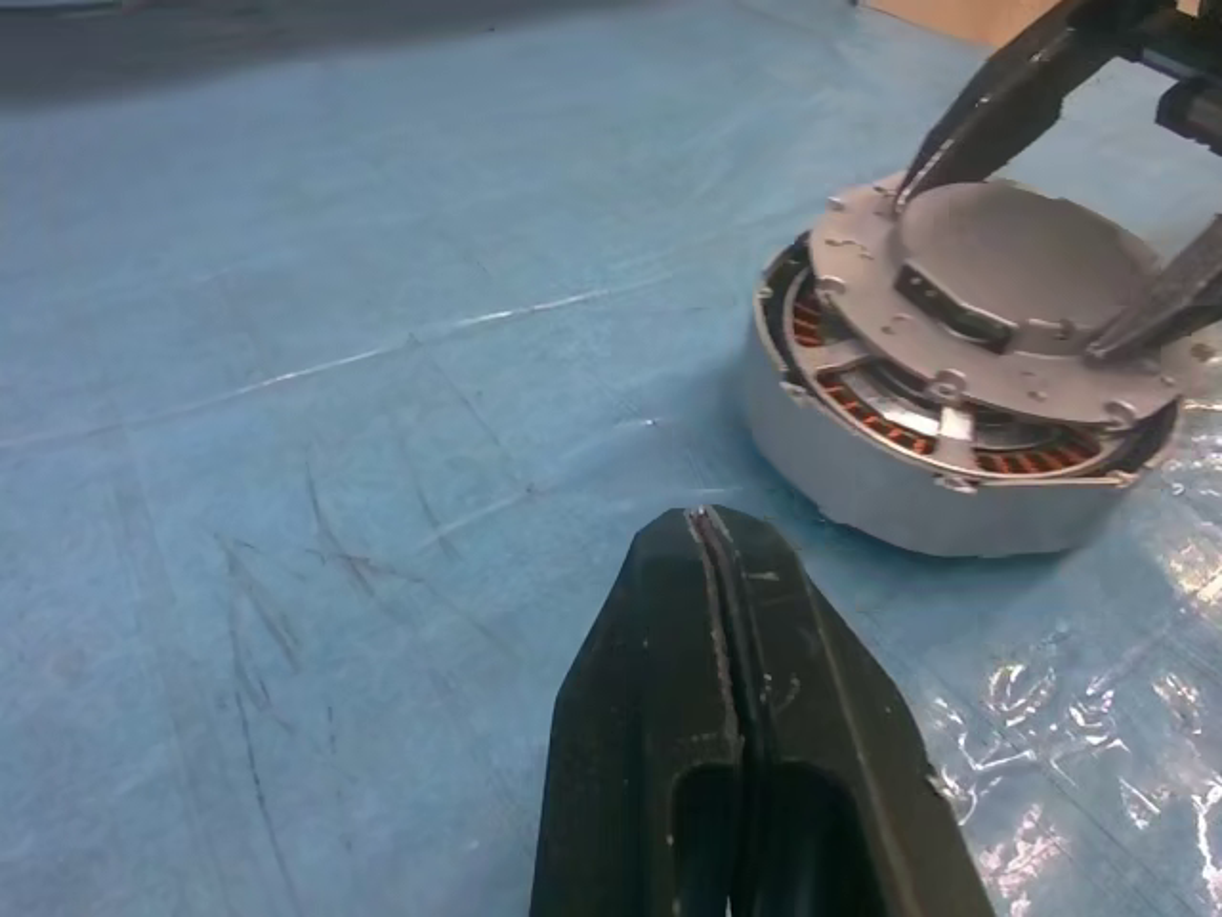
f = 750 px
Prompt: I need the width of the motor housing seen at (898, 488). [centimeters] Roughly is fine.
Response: 9 cm, roughly.

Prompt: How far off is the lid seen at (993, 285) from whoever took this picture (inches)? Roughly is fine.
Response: Depth: 7 in.

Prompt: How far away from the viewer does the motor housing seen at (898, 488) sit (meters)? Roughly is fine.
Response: It's 0.15 m away.

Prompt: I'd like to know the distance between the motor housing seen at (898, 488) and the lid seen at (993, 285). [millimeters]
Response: Estimated: 54 mm.

